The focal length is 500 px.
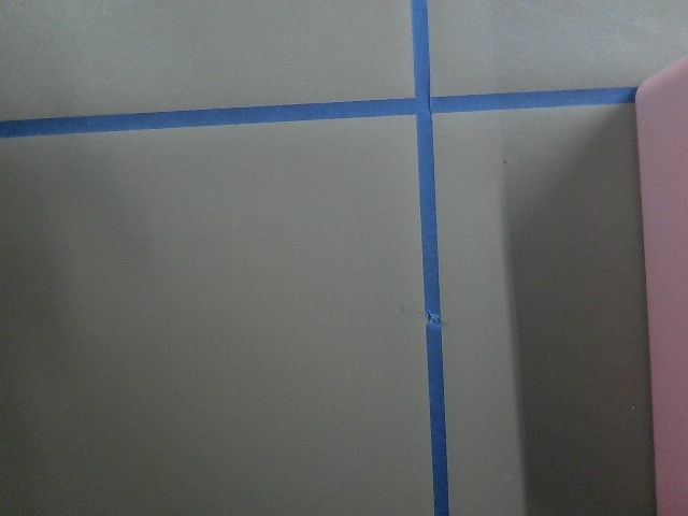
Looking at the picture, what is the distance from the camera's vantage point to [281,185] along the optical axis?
0.314 metres

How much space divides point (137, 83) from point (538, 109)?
24.9 cm

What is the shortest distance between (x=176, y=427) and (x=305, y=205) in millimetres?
165

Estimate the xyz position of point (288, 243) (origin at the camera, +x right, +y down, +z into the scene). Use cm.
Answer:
(-3.5, -1.1, 31.6)

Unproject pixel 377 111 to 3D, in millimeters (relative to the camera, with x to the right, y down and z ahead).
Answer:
(21, -93, 312)

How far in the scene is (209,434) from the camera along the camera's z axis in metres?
0.324

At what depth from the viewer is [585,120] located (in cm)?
31.7

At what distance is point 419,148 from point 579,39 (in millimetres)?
122

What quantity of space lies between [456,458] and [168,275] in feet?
0.728

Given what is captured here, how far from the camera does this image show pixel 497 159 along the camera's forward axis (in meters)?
0.317

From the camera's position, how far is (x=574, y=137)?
0.318m

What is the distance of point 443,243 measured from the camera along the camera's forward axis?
1.050 ft

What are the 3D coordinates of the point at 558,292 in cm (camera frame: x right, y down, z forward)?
(13.9, 2.1, 32.5)

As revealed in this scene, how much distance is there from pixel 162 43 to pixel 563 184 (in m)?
0.265

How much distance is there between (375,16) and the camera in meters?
0.308

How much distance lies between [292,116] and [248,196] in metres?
0.056

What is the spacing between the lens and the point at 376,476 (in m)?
0.330

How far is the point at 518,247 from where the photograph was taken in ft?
1.056
